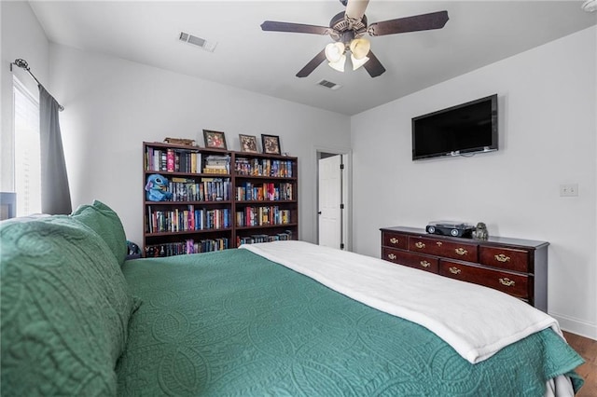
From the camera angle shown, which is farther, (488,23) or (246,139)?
(246,139)

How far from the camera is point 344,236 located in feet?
15.4

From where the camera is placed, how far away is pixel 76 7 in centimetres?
206

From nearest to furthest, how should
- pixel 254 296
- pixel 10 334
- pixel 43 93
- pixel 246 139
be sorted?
pixel 10 334
pixel 254 296
pixel 43 93
pixel 246 139

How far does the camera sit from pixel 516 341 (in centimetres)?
87

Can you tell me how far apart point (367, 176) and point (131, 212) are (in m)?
3.38

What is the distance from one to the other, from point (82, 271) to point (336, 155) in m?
4.72

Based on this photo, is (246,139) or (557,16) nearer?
(557,16)

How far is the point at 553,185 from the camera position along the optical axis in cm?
252

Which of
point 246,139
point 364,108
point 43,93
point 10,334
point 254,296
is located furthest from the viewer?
point 364,108

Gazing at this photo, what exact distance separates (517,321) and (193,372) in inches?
43.0

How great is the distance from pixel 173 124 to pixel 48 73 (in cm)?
113

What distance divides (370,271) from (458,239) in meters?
1.80

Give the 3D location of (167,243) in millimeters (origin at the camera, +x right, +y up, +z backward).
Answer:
(-1505, -520, -3008)

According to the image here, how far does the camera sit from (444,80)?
3.32 m

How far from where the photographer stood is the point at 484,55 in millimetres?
2736

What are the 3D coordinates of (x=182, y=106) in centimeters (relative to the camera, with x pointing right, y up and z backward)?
(-141, 111, -318)

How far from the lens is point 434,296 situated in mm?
1078

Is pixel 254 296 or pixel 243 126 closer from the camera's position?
pixel 254 296

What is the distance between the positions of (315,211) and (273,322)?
3312 mm

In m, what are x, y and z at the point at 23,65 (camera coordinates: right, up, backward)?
(-1.88, 0.91, -1.79)

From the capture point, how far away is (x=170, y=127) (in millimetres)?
3104

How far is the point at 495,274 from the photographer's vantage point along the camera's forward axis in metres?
2.46
